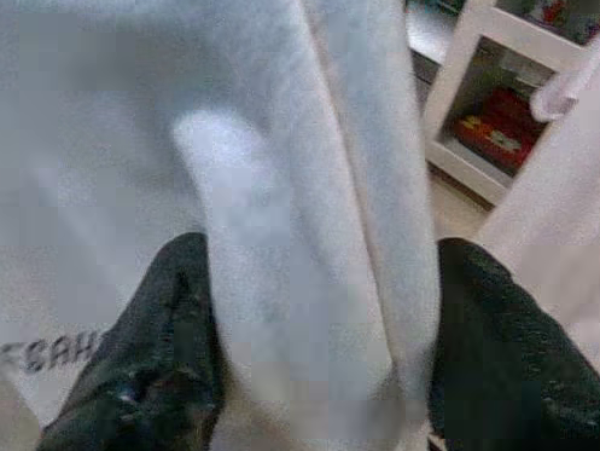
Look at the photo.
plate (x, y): can't see any plate
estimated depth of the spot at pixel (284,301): 7.0 cm
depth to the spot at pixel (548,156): 67.2 cm
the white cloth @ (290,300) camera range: 7.0 cm
